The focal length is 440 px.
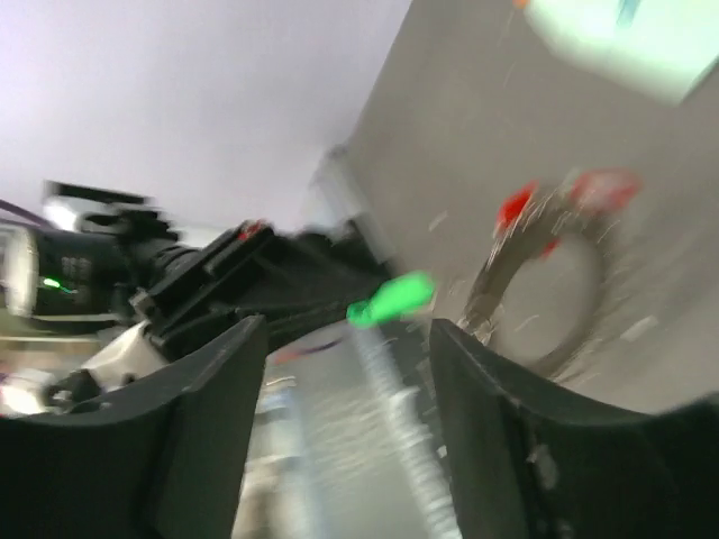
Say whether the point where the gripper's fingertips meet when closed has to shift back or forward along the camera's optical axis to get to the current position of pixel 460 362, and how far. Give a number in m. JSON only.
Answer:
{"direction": "back", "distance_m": 0.030}

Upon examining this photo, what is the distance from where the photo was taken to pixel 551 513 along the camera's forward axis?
0.070 m

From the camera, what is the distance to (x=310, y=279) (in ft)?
0.863

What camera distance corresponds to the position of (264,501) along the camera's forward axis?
85.0cm

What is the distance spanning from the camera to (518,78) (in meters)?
0.482

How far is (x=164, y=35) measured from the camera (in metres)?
0.659

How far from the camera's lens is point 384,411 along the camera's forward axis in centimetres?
58.7

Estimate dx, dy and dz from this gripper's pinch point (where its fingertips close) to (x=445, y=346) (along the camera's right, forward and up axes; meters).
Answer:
(0.030, -0.014, -0.004)

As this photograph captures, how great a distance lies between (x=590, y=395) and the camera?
366 millimetres

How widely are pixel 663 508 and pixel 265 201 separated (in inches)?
36.44

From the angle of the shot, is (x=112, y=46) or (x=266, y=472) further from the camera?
(x=266, y=472)

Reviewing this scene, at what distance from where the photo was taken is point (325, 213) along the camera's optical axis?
82.4 centimetres

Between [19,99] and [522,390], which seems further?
[19,99]

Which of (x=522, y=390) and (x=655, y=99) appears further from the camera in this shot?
(x=655, y=99)

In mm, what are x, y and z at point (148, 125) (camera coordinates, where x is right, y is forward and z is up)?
(-347, 743, 253)

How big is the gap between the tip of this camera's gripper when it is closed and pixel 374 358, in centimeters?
48.4

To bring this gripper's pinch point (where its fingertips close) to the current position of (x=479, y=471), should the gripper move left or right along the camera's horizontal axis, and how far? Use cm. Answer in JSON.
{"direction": "right", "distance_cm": 3.2}

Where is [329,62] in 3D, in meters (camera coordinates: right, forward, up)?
(-0.041, 0.765, 0.370)

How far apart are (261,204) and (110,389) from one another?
28.77 inches

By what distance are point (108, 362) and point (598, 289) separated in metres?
0.369

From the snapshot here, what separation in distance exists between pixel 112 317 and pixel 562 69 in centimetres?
45.9

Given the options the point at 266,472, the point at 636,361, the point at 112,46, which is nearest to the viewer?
the point at 636,361

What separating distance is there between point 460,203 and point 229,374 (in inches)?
18.06

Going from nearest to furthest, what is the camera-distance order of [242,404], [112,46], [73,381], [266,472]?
[242,404], [73,381], [112,46], [266,472]

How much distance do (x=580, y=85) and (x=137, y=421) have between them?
1.561 ft

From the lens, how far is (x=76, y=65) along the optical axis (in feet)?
2.131

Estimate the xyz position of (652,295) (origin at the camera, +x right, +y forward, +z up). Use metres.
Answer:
(0.232, 0.339, -0.017)
